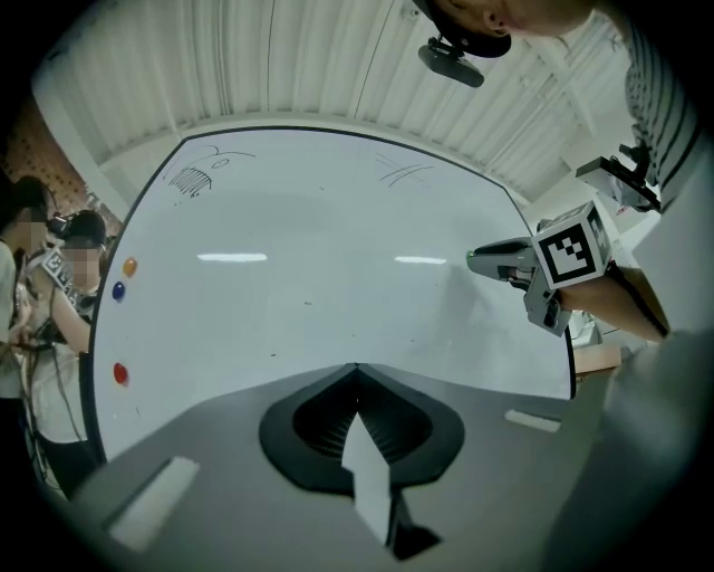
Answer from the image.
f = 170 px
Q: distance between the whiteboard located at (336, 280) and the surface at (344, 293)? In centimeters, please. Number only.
1.9

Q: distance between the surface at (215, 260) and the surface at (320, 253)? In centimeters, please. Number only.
14.4

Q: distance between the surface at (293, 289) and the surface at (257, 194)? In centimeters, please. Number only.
18.3

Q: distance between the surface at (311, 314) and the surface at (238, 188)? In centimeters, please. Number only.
25.7

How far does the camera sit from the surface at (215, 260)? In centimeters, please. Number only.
18.4

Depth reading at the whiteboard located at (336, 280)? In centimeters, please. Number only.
21.7

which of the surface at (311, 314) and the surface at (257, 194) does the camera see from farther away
surface at (257, 194)

